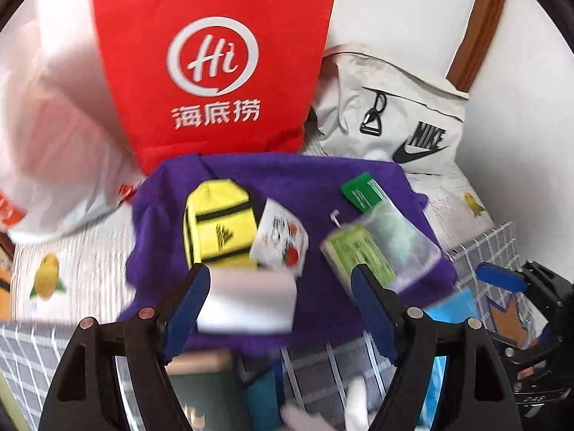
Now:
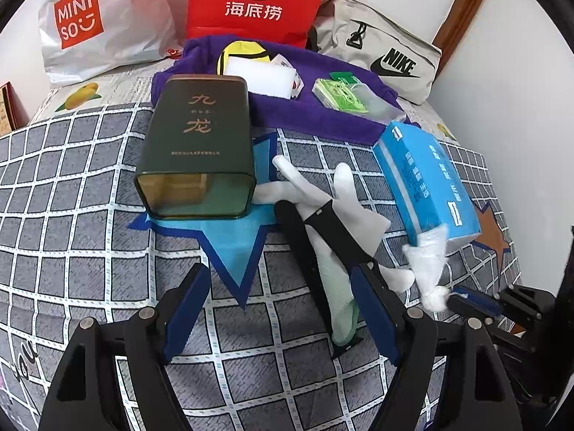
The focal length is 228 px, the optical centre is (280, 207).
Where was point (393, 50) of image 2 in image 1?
[420, 124]
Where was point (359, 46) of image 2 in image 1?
[378, 132]
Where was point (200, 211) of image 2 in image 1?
out of view
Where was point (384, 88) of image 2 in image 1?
[411, 196]
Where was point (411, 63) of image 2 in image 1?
[440, 133]
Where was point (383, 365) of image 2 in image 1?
out of view
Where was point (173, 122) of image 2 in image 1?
out of view
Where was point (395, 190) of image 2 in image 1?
hidden
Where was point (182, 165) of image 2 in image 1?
out of view
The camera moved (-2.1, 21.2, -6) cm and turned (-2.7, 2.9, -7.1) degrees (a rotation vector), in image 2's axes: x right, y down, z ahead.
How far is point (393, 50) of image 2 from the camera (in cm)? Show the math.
In image 1: (420, 124)
Lens distortion: too large to triangulate
Estimated depth ≈ 34.6 cm
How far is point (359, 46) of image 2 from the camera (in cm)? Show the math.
In image 1: (378, 132)
Lens distortion: too large to triangulate
Estimated depth ≈ 34.2 cm
